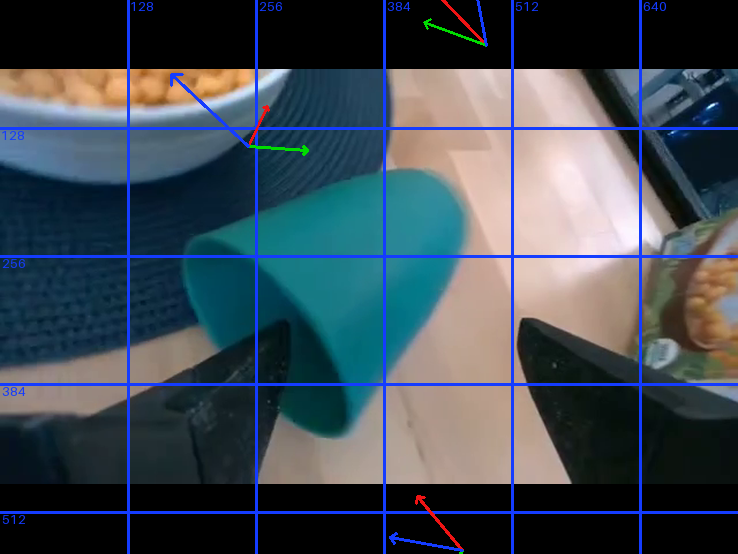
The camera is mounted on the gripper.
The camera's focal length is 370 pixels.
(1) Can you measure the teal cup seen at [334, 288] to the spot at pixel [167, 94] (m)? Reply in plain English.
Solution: Looks like 0.121 m.
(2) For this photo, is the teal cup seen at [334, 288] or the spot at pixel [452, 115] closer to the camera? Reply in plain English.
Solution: Going with the teal cup seen at [334, 288].
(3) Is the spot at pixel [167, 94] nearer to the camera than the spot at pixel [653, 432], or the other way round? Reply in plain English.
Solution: The spot at pixel [653, 432] is closest.
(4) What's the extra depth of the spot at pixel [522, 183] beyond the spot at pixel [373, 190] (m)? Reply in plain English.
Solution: Around 0.142 m, I think.
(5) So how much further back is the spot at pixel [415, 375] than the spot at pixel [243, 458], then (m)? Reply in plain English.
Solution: 0.110 m behind.
